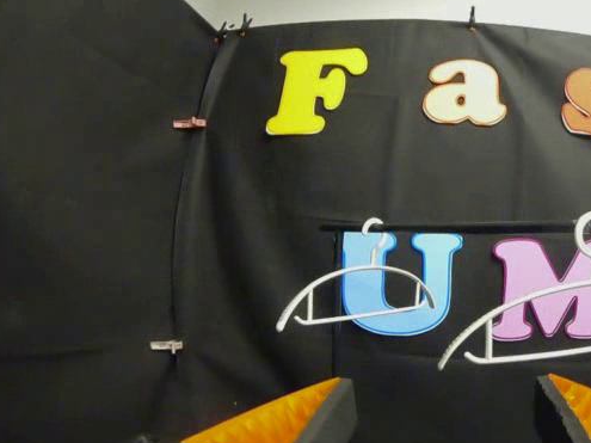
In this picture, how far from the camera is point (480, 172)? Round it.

about 91 cm

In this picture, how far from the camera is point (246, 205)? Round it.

about 110 cm

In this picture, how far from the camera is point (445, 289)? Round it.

about 87 cm

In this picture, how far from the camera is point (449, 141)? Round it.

about 95 cm

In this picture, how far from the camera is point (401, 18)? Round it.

about 108 cm

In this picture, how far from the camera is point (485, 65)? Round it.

about 95 cm

